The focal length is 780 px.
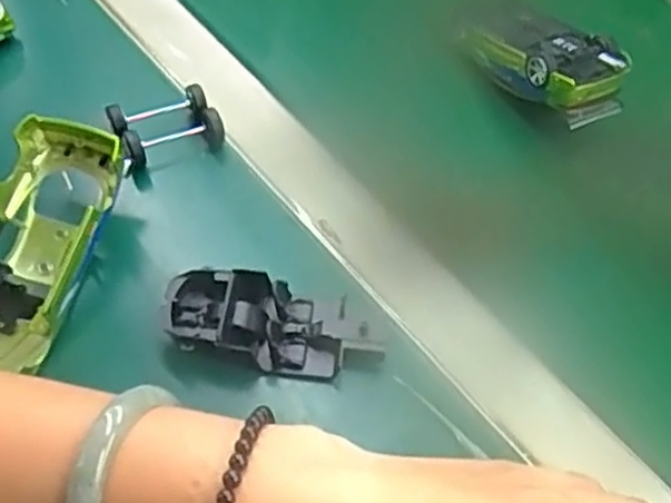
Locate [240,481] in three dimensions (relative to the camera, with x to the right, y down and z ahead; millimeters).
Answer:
(-29, 70, 239)

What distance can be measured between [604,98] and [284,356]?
0.239 m

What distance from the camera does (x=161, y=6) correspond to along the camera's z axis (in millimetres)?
525

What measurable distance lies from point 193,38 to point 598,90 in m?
0.255

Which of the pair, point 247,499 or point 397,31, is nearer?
point 247,499

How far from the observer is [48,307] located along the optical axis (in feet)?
1.148

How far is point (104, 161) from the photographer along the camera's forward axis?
0.390 meters

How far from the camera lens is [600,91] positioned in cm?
43.7

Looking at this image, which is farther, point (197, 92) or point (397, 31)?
point (397, 31)

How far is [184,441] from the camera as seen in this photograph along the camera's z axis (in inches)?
9.99

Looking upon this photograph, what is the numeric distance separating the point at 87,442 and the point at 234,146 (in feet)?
0.721

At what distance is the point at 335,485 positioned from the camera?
0.788 feet

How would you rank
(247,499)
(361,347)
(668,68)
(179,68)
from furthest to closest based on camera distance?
1. (668,68)
2. (179,68)
3. (361,347)
4. (247,499)

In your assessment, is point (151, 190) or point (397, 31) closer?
point (151, 190)

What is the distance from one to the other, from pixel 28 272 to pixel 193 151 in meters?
0.111

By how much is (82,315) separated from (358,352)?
0.475ft

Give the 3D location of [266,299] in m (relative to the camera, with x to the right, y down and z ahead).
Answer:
(-0.033, 0.023, 0.379)

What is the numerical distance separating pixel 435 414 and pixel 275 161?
0.192 m

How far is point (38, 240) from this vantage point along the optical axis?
38.7 cm

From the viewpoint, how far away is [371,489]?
0.242 meters

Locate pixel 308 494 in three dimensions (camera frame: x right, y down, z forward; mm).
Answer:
(-8, 74, 237)

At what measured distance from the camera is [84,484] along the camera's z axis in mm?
243

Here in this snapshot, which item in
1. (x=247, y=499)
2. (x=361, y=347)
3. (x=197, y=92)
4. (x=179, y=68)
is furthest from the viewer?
(x=179, y=68)
